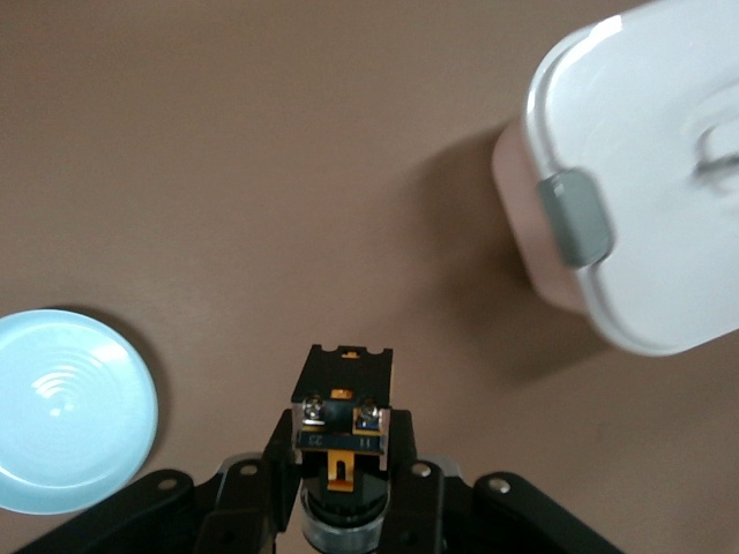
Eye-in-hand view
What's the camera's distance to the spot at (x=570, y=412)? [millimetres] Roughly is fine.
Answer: About 467 millimetres.
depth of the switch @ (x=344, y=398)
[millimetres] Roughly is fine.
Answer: About 131 millimetres.
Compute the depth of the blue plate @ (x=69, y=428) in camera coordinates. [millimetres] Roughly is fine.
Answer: About 406 millimetres.
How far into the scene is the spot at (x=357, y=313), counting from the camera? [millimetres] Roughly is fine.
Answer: About 438 millimetres.
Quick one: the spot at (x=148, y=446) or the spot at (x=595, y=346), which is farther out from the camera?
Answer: The spot at (x=595, y=346).
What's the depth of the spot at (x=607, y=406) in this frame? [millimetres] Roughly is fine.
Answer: About 471 millimetres.
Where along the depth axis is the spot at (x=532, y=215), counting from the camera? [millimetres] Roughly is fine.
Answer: About 372 millimetres.
